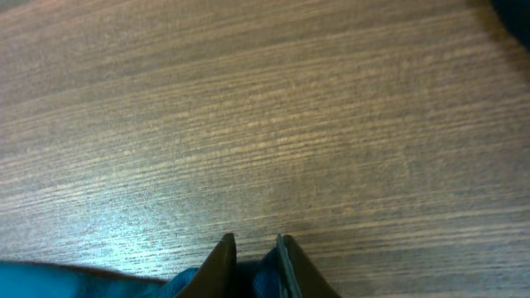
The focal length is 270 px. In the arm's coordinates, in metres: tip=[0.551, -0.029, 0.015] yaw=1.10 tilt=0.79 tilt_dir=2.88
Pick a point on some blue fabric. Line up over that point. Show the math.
Blue fabric: at (28, 281)
Going straight down, the gripper lands at: (273, 246)
Gap right in the picture ≈ -0.127 m
Gap up in the picture ≈ -0.019 m
Picture right, in the arm's axes = (cos(yaw), sin(yaw)) = (cos(1.10), sin(1.10)) = (0.454, 0.891)
Picture up, in the arm's axes = (-sin(yaw), cos(yaw)) = (-0.891, 0.454)
Move = gap right * picture right + gap up * picture up = -0.127 * (0.454, 0.891) + (-0.019) * (-0.891, 0.454) = (-0.041, -0.122) m
Target = tip + move = (0.551, -0.029) + (-0.041, -0.122) = (0.510, -0.151) m
Length of the move = sqrt((-0.041)^2 + (-0.122)^2) = 0.129 m
Lined up before moving (within 0.02 m)? 0.129 >= 0.02, so no
